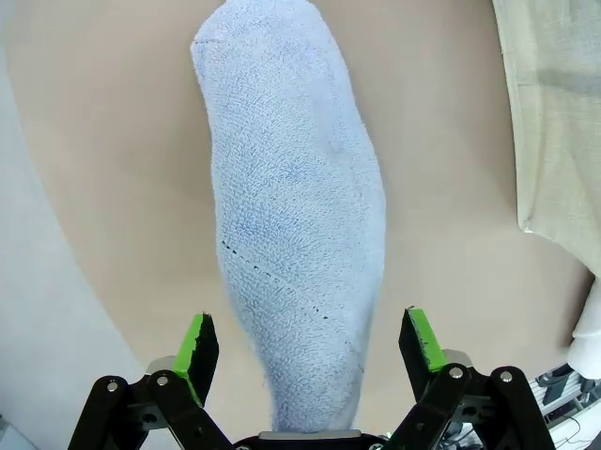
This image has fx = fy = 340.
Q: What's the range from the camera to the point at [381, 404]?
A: Approx. 359 millimetres.
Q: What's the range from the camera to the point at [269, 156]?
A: Approx. 135 millimetres.
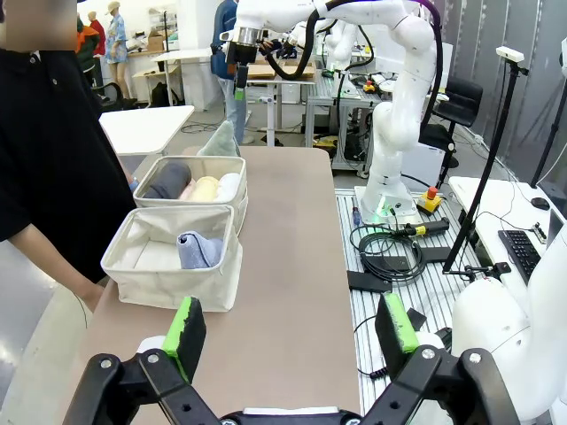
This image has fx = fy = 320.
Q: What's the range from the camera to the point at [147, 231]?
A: Approx. 800 millimetres.
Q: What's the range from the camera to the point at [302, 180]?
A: Approx. 1087 millimetres.
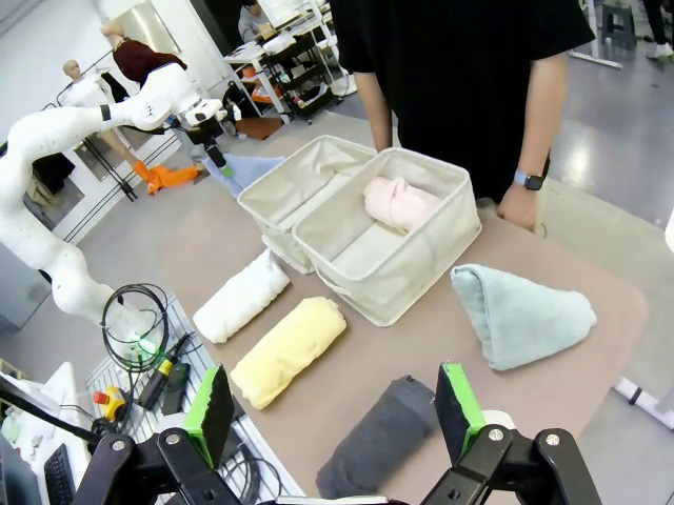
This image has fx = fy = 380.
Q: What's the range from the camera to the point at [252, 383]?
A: Approx. 609 millimetres.
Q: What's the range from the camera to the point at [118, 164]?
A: Approx. 3768 millimetres.
